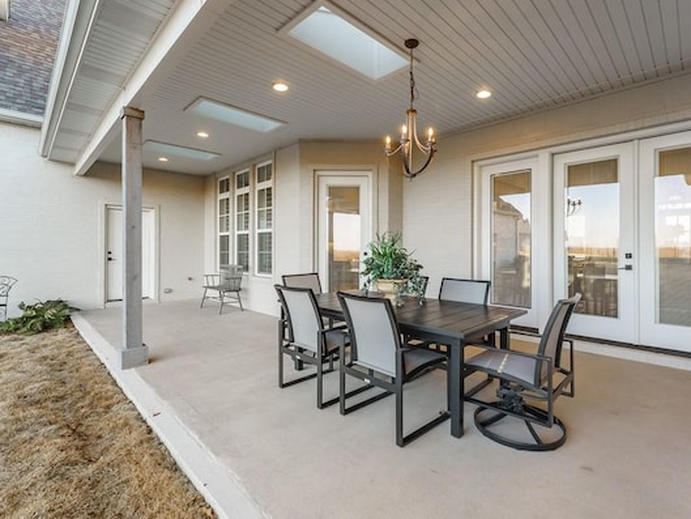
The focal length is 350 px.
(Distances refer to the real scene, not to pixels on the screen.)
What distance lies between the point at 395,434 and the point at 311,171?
4.08 meters

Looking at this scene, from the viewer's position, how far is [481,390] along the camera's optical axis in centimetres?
270

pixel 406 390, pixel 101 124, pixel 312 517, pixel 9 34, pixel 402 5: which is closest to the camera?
pixel 312 517

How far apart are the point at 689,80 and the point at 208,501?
4864 mm

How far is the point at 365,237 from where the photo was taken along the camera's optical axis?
5.36 m

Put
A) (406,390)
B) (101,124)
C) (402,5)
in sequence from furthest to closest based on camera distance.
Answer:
(101,124) > (406,390) > (402,5)

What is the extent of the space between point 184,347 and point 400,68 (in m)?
3.71

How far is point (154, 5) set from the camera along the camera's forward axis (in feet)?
8.08

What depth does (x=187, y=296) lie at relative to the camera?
26.2 ft

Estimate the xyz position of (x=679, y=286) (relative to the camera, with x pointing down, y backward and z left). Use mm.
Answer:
(272, -3181, -3308)

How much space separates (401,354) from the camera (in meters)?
2.01

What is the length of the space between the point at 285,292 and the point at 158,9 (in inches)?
85.0

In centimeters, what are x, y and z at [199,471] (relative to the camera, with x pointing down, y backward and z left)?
(105, -183, 72)

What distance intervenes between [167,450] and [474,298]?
255 cm

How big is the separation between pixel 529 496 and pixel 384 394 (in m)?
1.26

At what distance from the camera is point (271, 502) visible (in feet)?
5.26

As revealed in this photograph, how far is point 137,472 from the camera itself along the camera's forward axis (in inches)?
74.6

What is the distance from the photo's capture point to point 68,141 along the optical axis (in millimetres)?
5354

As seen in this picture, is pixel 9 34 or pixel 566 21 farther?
pixel 9 34

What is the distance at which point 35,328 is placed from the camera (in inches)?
204

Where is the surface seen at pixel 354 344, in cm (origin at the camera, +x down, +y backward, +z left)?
(57, -237, -7)

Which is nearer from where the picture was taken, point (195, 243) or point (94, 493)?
point (94, 493)

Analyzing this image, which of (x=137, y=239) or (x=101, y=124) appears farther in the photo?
(x=101, y=124)
